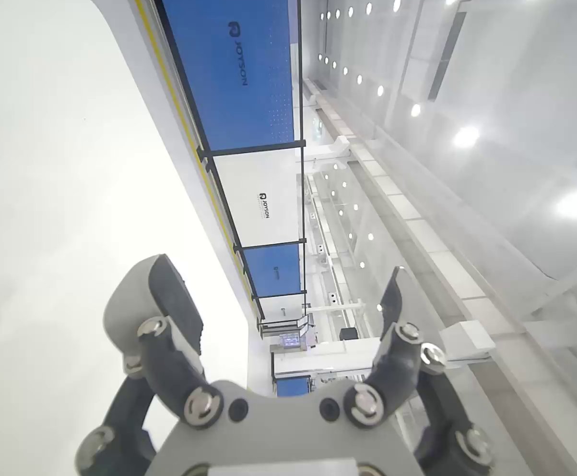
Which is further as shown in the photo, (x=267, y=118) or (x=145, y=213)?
(x=267, y=118)

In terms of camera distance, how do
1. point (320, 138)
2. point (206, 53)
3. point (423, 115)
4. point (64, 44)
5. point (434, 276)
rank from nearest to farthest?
point (64, 44), point (206, 53), point (434, 276), point (423, 115), point (320, 138)

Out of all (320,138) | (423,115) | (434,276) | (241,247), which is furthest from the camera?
(320,138)

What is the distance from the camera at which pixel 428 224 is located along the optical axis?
462.0 cm

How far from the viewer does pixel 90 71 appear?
0.267 metres

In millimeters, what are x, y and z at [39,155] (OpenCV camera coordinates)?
(-223, -74, 191)

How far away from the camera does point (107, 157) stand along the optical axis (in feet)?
0.904

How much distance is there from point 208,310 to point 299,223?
2.249 metres

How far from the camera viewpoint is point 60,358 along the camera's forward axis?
178mm

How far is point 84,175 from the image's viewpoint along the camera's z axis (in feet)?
0.776

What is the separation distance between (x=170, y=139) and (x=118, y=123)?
1743 millimetres

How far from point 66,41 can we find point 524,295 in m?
4.619

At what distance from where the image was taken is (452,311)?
390.4cm

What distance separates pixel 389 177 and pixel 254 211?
15.471ft

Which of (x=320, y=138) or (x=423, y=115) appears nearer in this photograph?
(x=423, y=115)

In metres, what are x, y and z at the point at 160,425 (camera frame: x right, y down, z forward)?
(-0.192, 0.280, 0.293)

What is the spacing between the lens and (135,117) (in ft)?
1.139

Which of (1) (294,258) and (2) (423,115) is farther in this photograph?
(2) (423,115)

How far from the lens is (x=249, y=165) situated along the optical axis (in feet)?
7.564

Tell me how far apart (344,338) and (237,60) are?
17.602ft

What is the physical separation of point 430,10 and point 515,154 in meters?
4.272

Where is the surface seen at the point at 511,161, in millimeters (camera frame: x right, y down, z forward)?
(3352, -1144, 3365)

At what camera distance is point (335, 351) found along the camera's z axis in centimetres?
474.8
